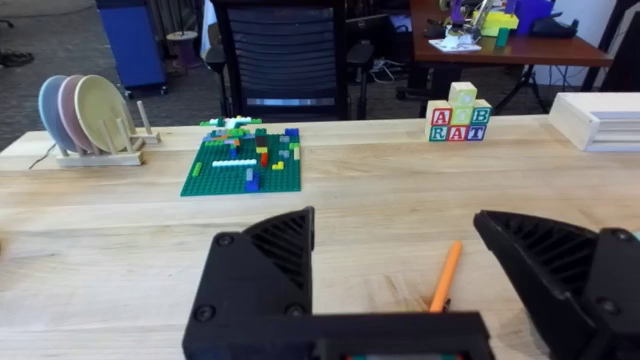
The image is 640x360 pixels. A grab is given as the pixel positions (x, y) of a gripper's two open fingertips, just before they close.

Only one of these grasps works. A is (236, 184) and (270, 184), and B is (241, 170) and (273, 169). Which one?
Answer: A

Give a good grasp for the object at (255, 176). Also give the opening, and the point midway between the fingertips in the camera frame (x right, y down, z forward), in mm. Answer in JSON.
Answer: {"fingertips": [[239, 184], [267, 183]], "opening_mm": 38, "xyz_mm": [-88, -1, 503]}

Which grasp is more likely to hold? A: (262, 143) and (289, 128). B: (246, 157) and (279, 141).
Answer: B

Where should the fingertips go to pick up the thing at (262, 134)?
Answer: [[250, 153], [274, 151]]

